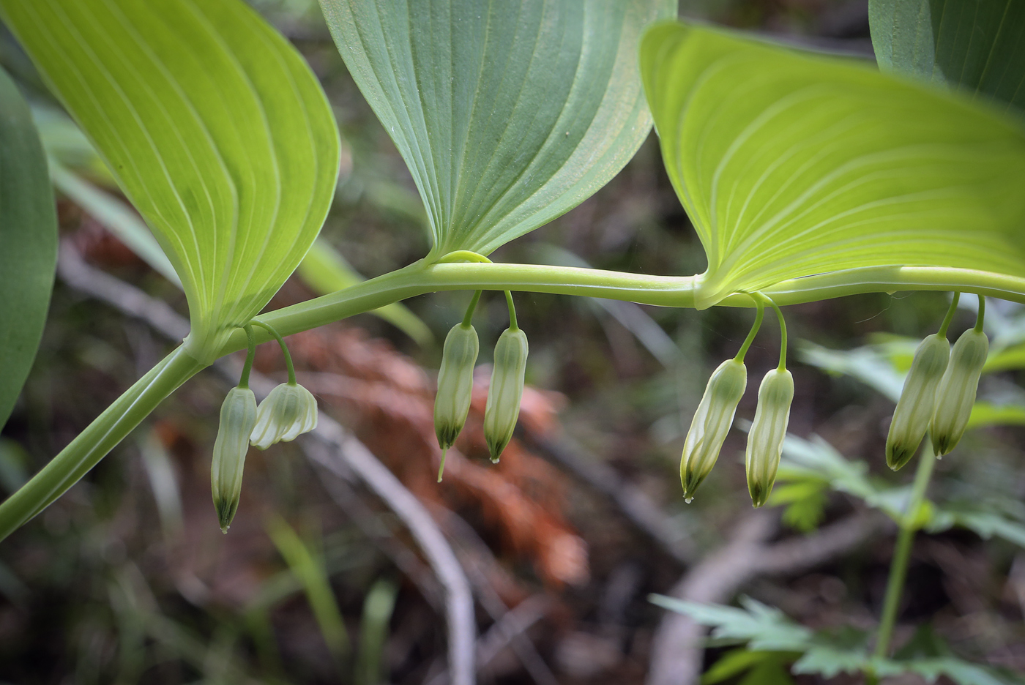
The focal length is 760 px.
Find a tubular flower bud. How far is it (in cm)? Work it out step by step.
Position in the image: (232, 453)
Edge pixels: (220, 530), (241, 388)
Size in the image = sqrt((241 - 220)^2 + (530 - 388)^2) = 144 px
Actual size: about 1.9 cm
Depth = focal length * actual size / size in the image = 760 * 1.9 / 144 = 10.0 cm
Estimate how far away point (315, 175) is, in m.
0.09
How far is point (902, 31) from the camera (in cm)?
10.2
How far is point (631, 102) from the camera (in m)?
0.11
